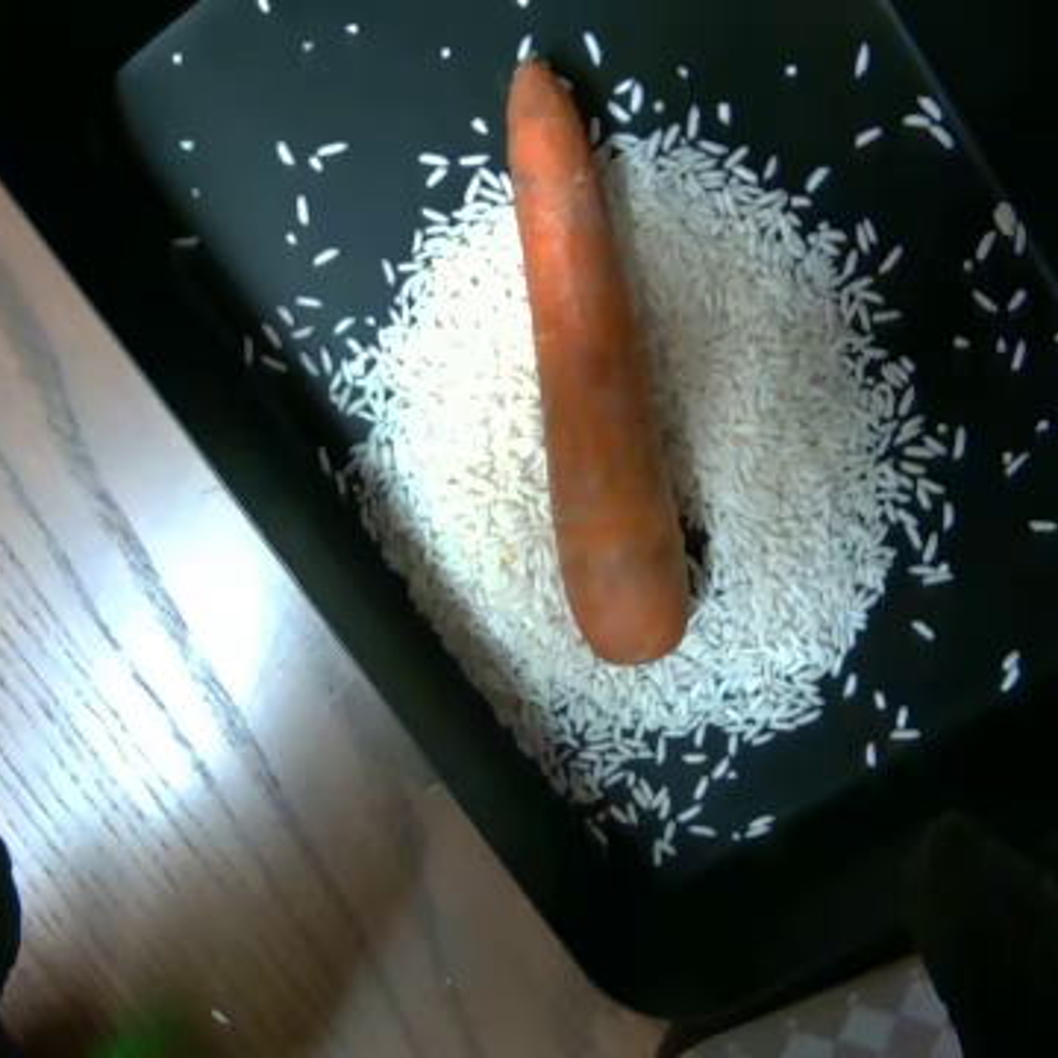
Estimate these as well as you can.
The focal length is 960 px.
[request] Does the carrot measure wider than 4 cm across? (yes/no)
[reply] no
[request] Looking at this photo, what's the depth of the carrot?
[reply] 21 cm
[request] What is the longest measurement of the carrot?
[reply] 13 cm
